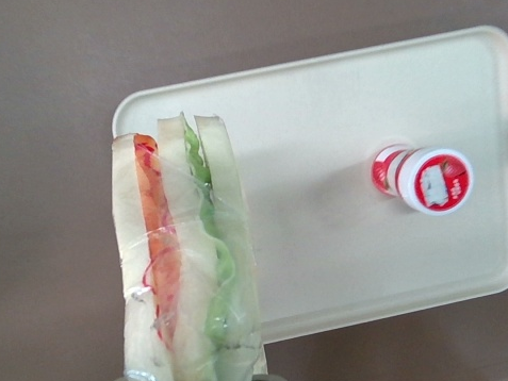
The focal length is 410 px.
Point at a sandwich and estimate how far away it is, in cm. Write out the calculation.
Position in the image: (184, 284)
Endpoints: (124, 289), (254, 280)
Size in pixels = sqrt((254 - 124)^2 + (289 - 280)^2) = 130 px
Physical size ≈ 3.9 cm
Depth = focal length * physical size / size in pixels = 410 * 3.9 / 130 = 12.3 cm
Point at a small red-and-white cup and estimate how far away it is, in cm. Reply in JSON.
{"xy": [424, 181], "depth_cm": 32.1}
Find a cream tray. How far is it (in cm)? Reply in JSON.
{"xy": [333, 135], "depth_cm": 39.0}
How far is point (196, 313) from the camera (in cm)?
11.3
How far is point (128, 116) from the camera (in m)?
0.373
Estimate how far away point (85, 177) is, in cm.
38.5
